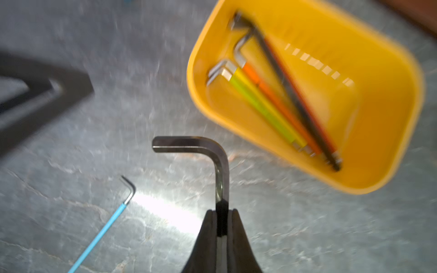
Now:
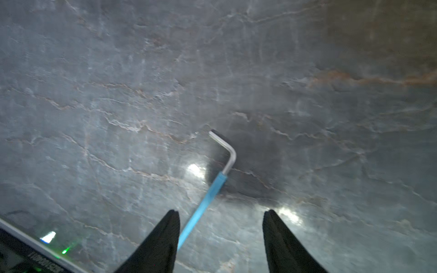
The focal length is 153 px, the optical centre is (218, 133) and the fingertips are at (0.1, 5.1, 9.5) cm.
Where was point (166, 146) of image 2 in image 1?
[90, 184]
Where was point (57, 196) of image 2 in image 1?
out of view
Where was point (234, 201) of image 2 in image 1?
[130, 220]
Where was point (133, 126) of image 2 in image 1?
[69, 169]
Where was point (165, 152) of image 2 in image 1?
[89, 188]
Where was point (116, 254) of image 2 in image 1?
[32, 266]
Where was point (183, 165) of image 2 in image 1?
[100, 196]
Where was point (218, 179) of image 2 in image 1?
[121, 206]
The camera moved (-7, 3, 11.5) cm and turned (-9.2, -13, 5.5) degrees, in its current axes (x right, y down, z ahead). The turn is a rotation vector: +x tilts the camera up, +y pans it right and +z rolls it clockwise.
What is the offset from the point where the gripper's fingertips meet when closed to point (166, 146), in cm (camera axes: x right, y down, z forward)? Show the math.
In image 1: (90, 184)
Lens distortion: small
Without the rotation = (90, 184) rotated by (9.2, 13, -5.5) degrees = (147, 161)
Shift in x = 147 − 166 = -19 px
Pixels from centre = 147 − 218 = -71 px
Depth = (focal length × move right − pixels from centre × move ahead) / shift = (153 × (-7) − (-71) × 11.5) / (-19) = (-1071 − (-816.5)) / (-19) = -254.5 / (-19) = 13.4 cm
Right of the camera = (x − centre x) × depth / focal length = (166 − 218) × 13.4 / 153 = -4.6 cm
Down from the camera = (y − centre y) × depth / focal length = (146 − 133) × 13.4 / 153 = 1.1 cm
From the fingertips = (right, down, depth) − fingertips = (-4.6, 1.1, 13.4) − (0.1, 5.1, 9.5) = (-4.7, -4.0, 3.9) cm
Between the fingers? no
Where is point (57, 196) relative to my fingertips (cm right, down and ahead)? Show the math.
In image 1: out of view, so can't triangulate
Estimated depth ≈ 15.3 cm
Right of the camera ≈ -16.2 cm
Down from the camera ≈ 5.9 cm
From the fingertips = (right, down, depth) − fingertips = (-16.2, 5.9, 15.3) − (0.1, 5.1, 9.5) = (-16.3, 0.8, 5.8) cm
Between the fingers? no
